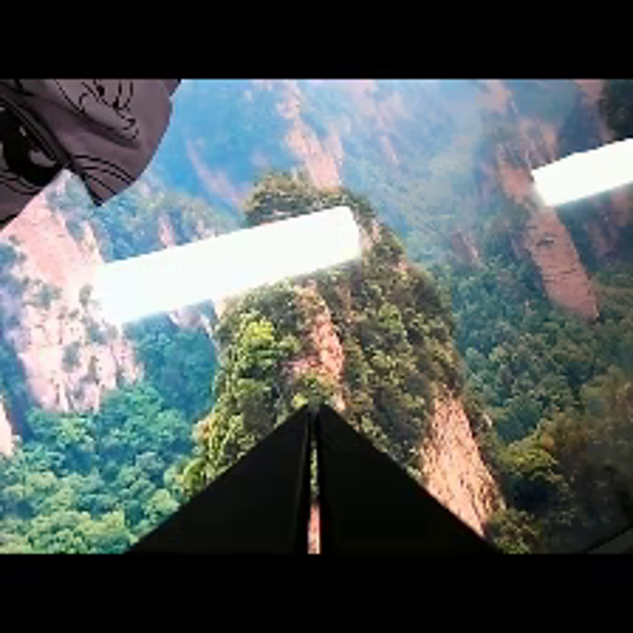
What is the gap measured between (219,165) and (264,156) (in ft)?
0.14

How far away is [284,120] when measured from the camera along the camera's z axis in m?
0.63

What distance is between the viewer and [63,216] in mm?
550

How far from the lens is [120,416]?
20.49 inches

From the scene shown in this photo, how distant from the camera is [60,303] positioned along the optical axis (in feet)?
1.74

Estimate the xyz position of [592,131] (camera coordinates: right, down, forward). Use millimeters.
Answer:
(313, -207, 716)

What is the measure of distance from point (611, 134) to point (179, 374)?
20.66 inches

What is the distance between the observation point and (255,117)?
0.62 m

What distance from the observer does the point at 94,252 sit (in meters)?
0.55

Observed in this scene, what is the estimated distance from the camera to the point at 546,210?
0.67 m

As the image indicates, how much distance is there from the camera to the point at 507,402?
60.4 cm

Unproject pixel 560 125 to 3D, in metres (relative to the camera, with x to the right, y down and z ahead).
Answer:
(0.277, -0.210, 0.707)

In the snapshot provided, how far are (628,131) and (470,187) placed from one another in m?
0.21

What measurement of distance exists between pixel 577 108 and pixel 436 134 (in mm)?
175

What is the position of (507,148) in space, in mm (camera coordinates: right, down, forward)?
(213, -180, 681)

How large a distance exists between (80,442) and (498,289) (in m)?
0.39

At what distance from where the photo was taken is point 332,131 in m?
0.64

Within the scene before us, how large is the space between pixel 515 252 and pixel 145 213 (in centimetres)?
34.7
